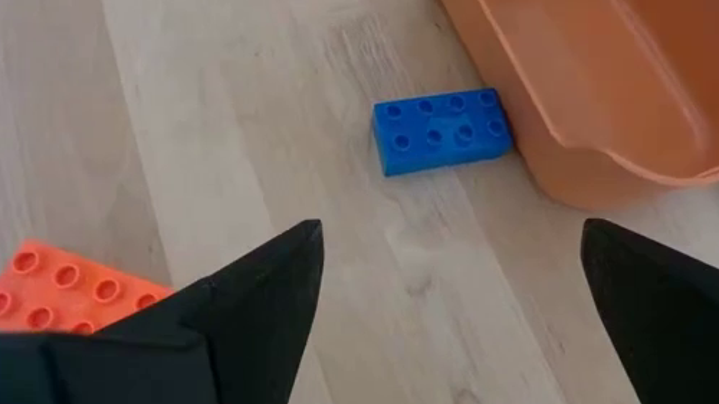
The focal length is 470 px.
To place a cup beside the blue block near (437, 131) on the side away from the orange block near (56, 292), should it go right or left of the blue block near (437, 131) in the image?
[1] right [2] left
1
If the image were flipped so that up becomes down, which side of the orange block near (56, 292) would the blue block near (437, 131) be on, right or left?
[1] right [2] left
1
